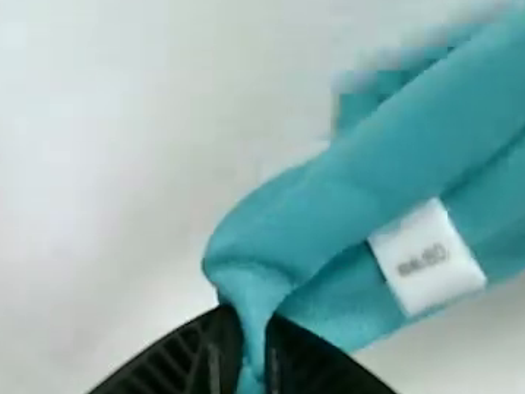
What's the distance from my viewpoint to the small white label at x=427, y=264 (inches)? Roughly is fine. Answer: I'd estimate 6 in.
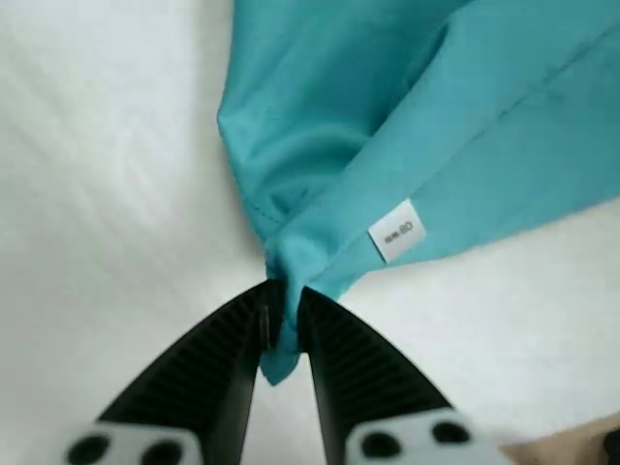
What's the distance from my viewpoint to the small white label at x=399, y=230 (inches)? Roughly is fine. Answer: I'd estimate 6 in.
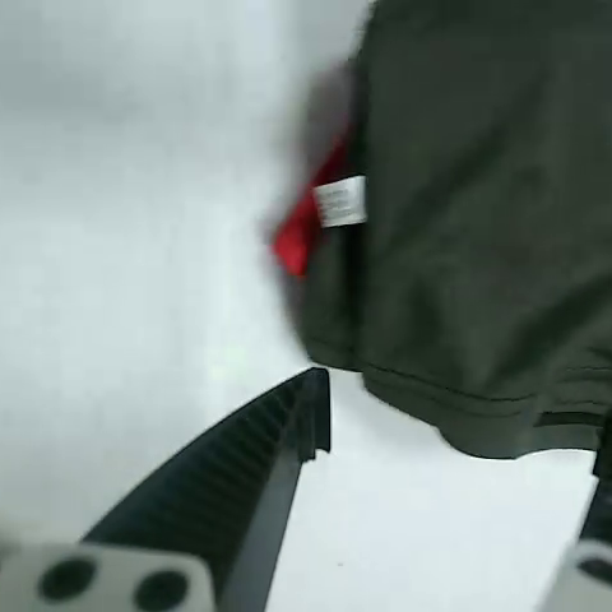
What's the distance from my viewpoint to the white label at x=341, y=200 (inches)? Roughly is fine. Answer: I'd estimate 7 in.
